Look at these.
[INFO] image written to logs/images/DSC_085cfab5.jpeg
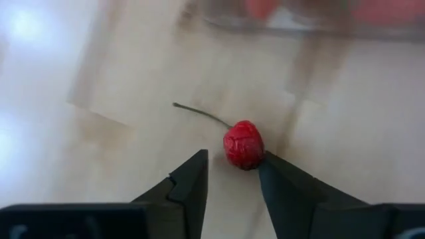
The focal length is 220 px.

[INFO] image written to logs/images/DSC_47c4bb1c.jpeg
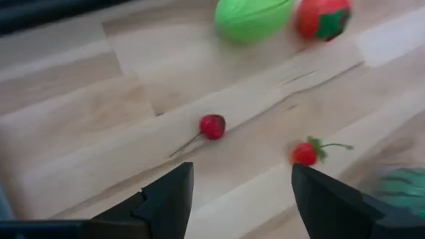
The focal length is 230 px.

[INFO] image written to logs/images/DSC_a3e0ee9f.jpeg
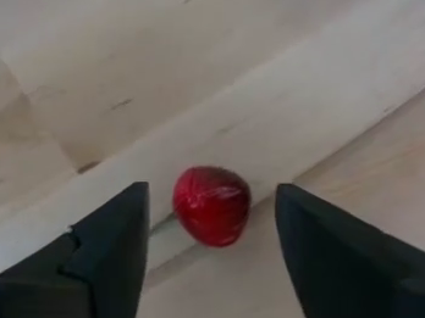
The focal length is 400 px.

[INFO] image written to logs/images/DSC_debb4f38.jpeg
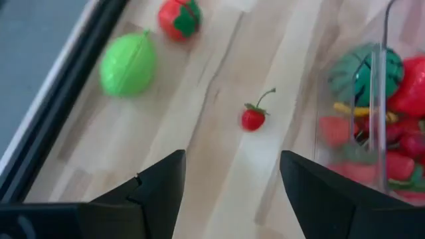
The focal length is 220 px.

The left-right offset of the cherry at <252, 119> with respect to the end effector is 2.9 centimetres right.
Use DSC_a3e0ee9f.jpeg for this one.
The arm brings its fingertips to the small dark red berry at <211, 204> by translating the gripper 0.0 centimetres left, 0.3 centimetres down and 0.3 centimetres forward.
